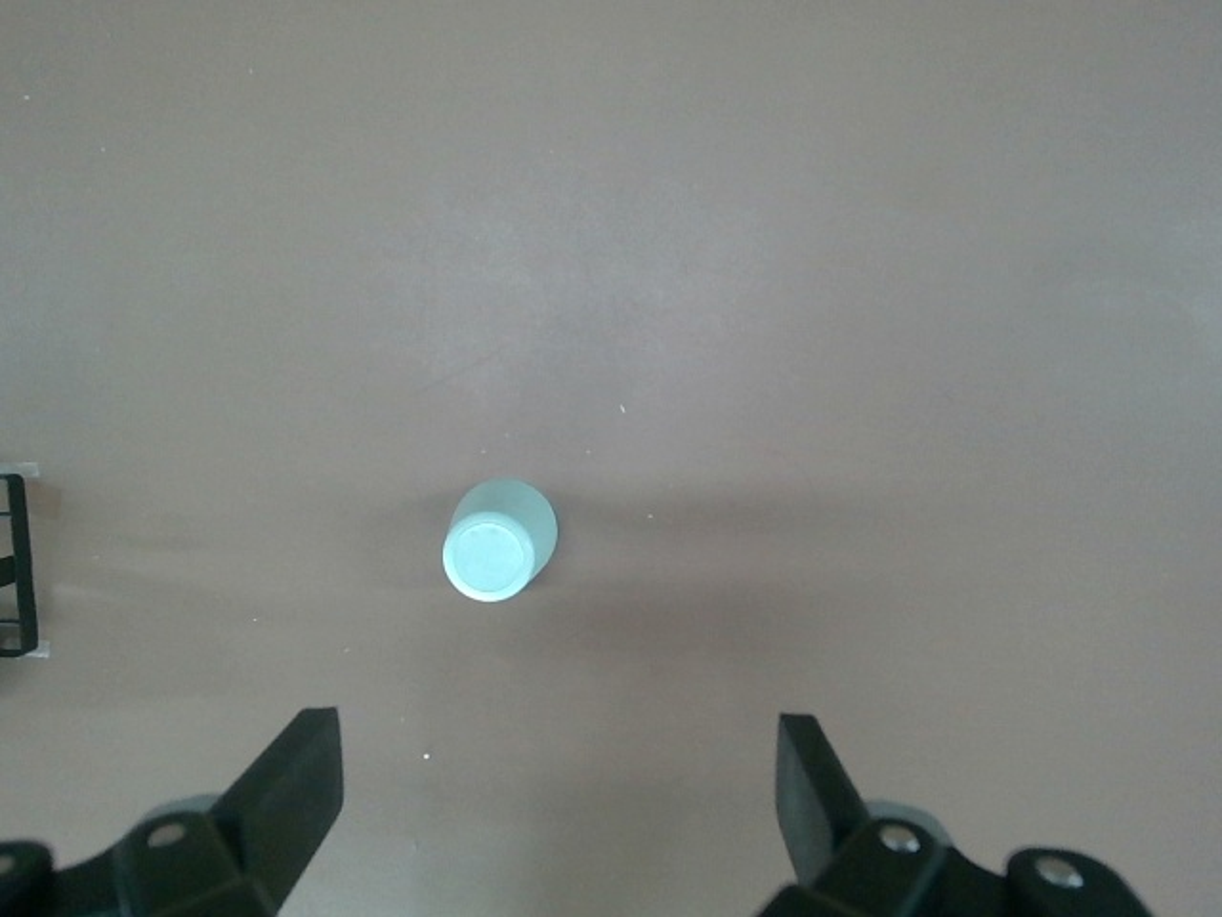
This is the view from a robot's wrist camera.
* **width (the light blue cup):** 6.4 centimetres
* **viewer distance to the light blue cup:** 45.0 centimetres
